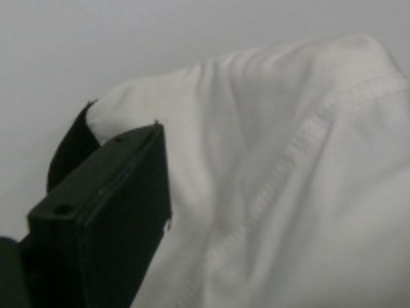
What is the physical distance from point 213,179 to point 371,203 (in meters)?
0.05

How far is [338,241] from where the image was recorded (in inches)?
3.30

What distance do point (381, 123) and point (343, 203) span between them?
21mm

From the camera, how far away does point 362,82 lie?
98 millimetres

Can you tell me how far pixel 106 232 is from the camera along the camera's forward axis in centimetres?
7.3

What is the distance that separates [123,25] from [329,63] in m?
0.16

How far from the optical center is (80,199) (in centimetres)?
7.1

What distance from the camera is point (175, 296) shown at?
106 mm

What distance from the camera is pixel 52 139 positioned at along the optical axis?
0.21m

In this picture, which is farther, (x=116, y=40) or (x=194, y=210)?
(x=116, y=40)

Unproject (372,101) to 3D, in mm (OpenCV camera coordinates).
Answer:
(39, -12, 96)

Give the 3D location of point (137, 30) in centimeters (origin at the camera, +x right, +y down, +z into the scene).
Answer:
(-3.6, -6.7, 24.1)

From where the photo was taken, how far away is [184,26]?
0.792 ft

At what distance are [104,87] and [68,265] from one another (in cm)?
16.4

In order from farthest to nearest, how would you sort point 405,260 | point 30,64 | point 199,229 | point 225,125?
point 30,64
point 225,125
point 199,229
point 405,260

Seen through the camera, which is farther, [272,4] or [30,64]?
[272,4]

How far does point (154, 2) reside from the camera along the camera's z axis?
252 mm
